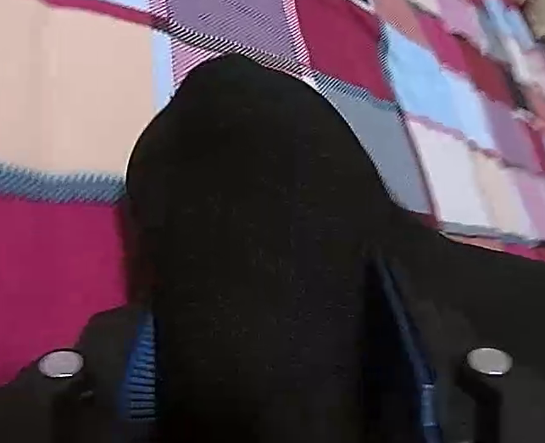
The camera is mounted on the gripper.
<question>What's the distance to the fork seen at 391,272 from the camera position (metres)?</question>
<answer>I can't tell, because I don't see any fork.</answer>
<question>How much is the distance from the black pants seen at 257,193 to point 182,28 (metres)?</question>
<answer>The 3D distance between the black pants seen at 257,193 and point 182,28 comes to 0.075 m.</answer>
